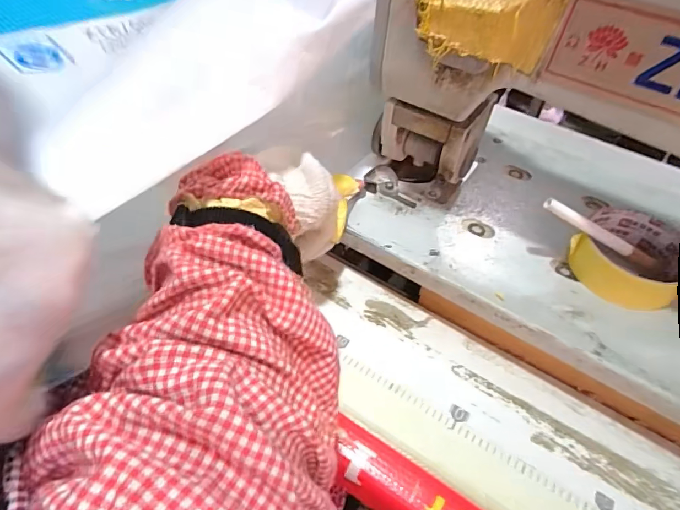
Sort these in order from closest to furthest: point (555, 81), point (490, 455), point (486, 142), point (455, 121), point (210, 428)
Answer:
point (210, 428) → point (555, 81) → point (490, 455) → point (455, 121) → point (486, 142)

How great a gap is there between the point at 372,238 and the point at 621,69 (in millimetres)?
191

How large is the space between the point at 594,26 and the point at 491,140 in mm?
227

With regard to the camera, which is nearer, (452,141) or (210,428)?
(210,428)

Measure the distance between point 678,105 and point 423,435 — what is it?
0.247m

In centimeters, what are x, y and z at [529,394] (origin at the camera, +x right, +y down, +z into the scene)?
(14.2, 10.4, 32.4)

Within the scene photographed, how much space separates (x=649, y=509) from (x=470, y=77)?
302 millimetres

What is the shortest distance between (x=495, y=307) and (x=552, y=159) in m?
0.213

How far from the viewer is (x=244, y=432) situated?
5.09 inches

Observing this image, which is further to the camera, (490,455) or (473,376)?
(473,376)

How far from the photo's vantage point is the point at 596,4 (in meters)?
0.228

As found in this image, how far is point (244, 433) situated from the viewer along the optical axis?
0.423ft

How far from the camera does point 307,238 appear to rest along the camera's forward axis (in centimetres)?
30.0

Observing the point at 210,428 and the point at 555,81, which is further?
the point at 555,81

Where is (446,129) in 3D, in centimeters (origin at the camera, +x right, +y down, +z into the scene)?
(8.2, -9.7, 33.4)

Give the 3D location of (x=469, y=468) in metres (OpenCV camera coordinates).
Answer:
(0.085, 0.140, 0.283)

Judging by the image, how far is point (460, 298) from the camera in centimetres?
32.4

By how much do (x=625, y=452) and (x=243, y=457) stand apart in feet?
0.967

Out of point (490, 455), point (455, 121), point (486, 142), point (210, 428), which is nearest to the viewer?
point (210, 428)

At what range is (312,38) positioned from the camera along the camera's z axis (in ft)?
0.797

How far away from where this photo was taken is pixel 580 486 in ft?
0.927

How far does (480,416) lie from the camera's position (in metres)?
0.309

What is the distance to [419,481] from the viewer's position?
0.274 m
